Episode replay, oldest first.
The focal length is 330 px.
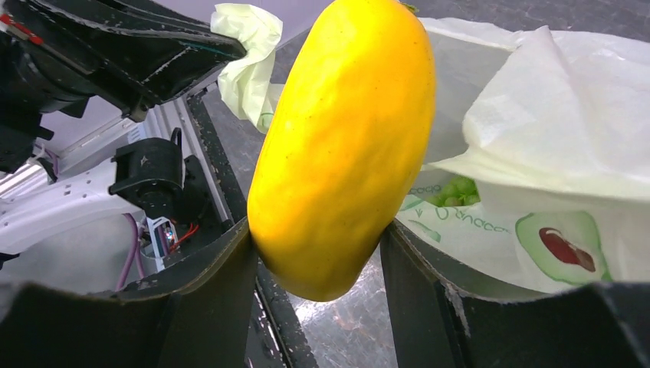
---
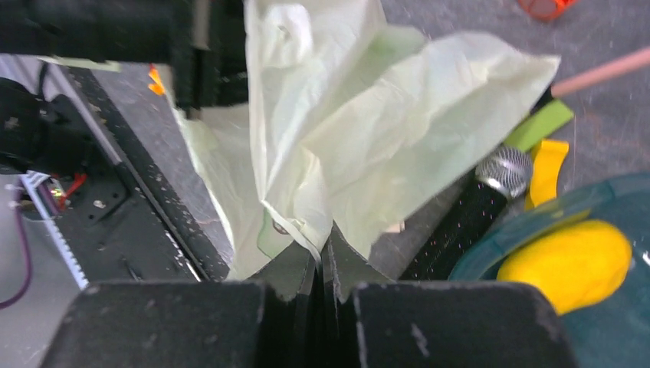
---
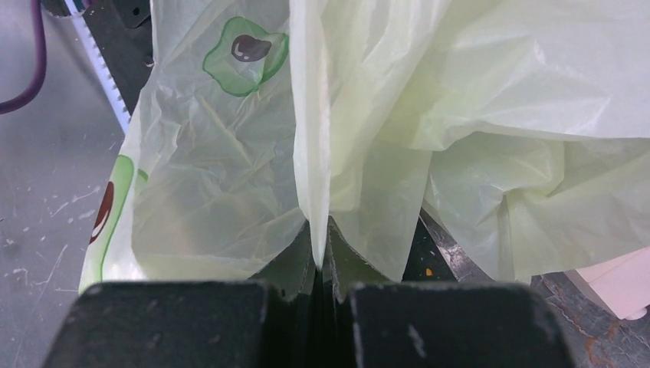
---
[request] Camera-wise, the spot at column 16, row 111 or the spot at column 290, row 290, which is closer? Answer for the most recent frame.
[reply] the spot at column 290, row 290
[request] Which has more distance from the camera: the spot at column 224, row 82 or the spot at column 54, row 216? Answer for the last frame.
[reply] the spot at column 54, row 216
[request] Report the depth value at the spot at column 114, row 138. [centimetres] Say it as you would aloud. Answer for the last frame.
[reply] twenty-six centimetres
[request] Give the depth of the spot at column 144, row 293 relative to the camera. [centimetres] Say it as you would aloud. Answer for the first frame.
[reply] seven centimetres
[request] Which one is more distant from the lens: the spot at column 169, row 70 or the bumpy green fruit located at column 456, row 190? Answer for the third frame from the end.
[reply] the bumpy green fruit located at column 456, row 190
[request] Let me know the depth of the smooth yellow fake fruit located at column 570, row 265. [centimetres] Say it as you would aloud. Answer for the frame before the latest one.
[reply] twenty-seven centimetres
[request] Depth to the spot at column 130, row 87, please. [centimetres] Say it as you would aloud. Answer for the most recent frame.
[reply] twenty-six centimetres
